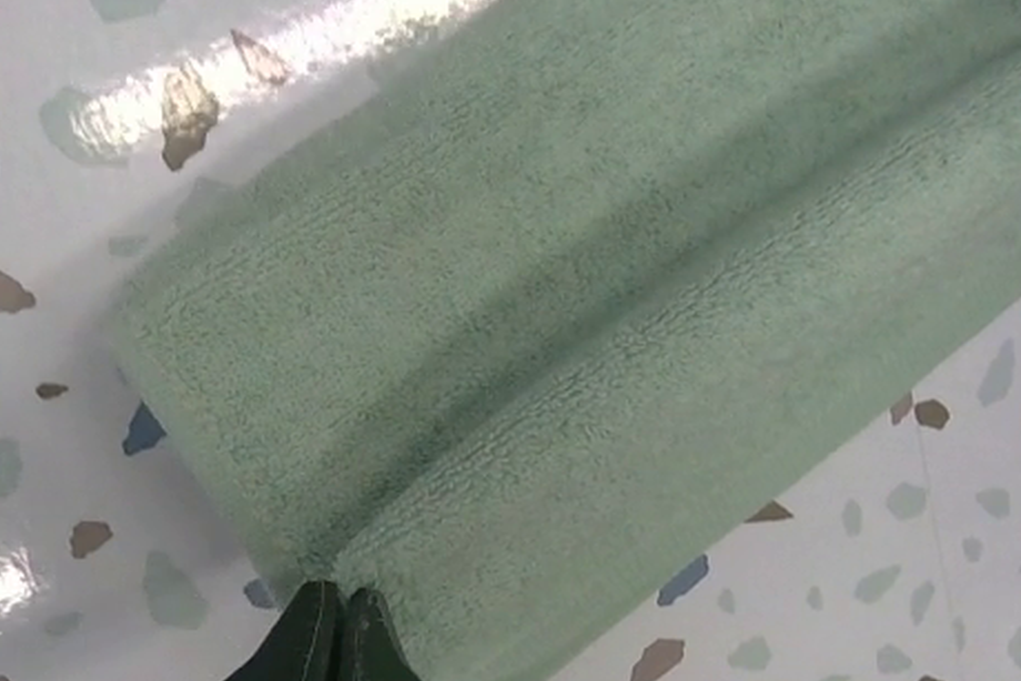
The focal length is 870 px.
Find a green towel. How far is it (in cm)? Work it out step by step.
Location: (544, 318)
Edges: (492, 9), (830, 452)
Size in the image = √((830 - 492)² + (452 - 9)²) = 557 px
Actual size ≈ 13.6 cm
Distance from the camera = focal length · actual size / size in the image = 870 · 13.6 / 557 = 21.2 cm
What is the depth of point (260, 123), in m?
0.183
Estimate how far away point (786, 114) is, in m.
0.201
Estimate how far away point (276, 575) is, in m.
0.182
